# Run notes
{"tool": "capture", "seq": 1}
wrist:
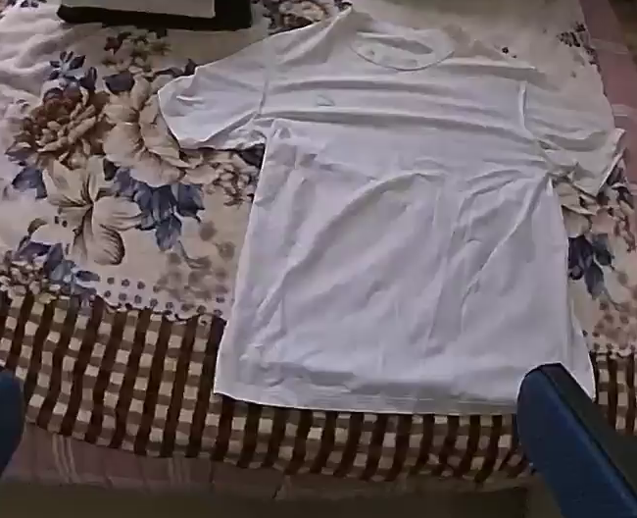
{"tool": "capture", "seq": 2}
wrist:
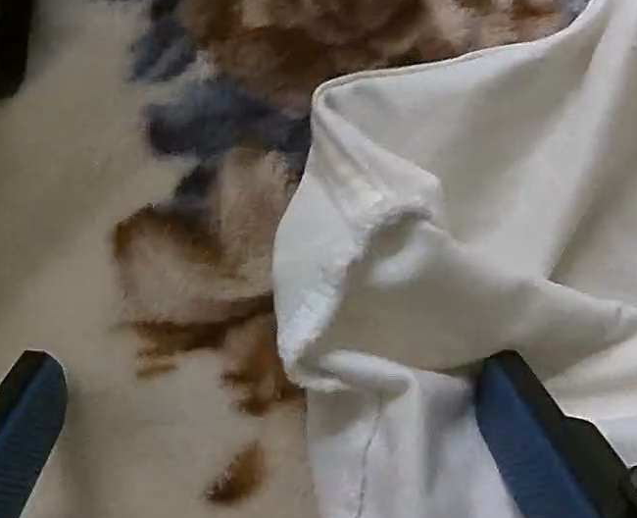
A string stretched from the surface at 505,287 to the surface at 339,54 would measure 3.1 inches.
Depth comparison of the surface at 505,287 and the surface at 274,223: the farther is the surface at 274,223.
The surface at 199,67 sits 6.2 inches from the camera.
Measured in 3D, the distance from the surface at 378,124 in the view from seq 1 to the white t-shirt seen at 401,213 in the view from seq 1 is 5.0 inches.
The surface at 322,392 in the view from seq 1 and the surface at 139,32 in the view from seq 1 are 21.7 inches apart.
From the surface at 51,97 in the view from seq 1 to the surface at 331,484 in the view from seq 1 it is 23.9 inches.
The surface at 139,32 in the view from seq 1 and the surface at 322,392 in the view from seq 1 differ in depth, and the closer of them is the surface at 322,392 in the view from seq 1.
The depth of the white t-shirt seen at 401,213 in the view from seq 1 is 27.9 inches.
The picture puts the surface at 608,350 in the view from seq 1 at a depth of 26.4 inches.
